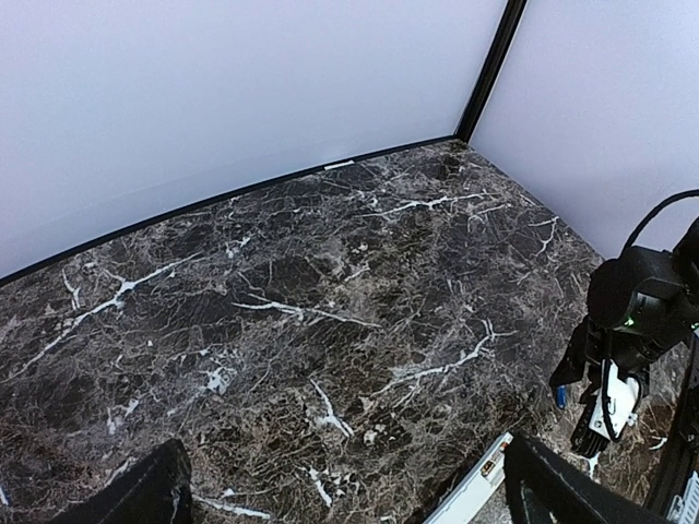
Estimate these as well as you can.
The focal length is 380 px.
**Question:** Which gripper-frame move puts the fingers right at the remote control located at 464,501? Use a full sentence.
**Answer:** For the jaws to reach the remote control located at 464,501, they need to travel 11.1 centimeters right, 22.6 centimeters down and 10.8 centimeters forward.

